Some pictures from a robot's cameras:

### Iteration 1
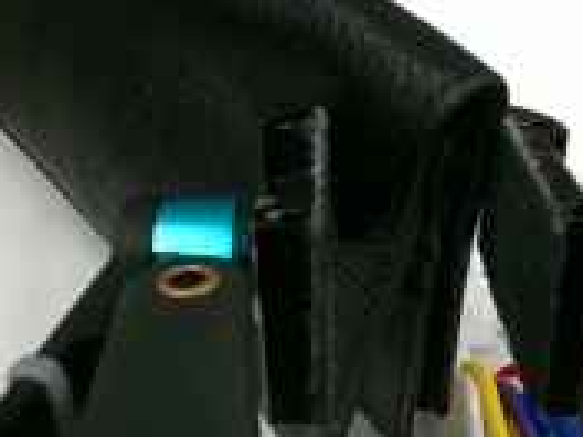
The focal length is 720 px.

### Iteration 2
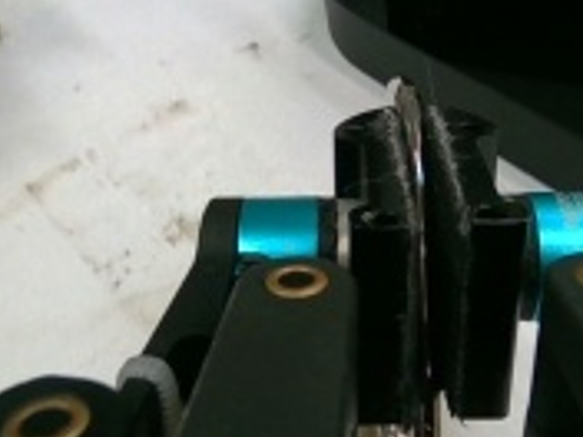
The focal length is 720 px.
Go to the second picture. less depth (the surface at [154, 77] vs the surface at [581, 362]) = the surface at [581, 362]
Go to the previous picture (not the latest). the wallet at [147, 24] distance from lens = 14.0 centimetres
